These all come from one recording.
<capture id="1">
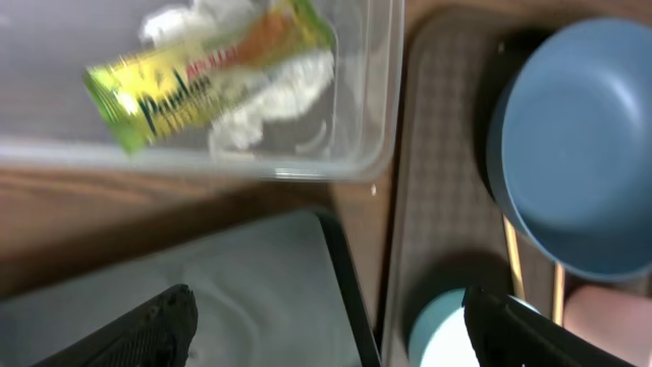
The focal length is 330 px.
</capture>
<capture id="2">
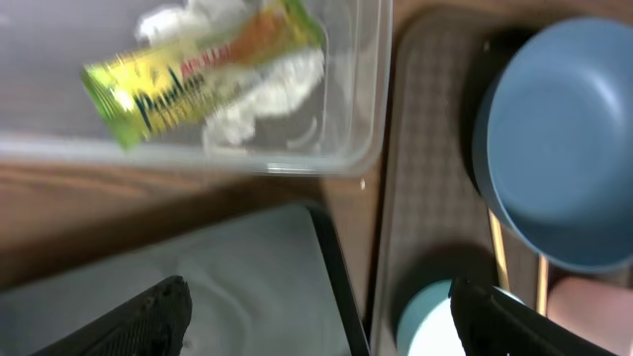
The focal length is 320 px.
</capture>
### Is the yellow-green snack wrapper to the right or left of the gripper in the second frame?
left

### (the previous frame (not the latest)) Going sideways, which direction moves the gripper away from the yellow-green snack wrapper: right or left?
right

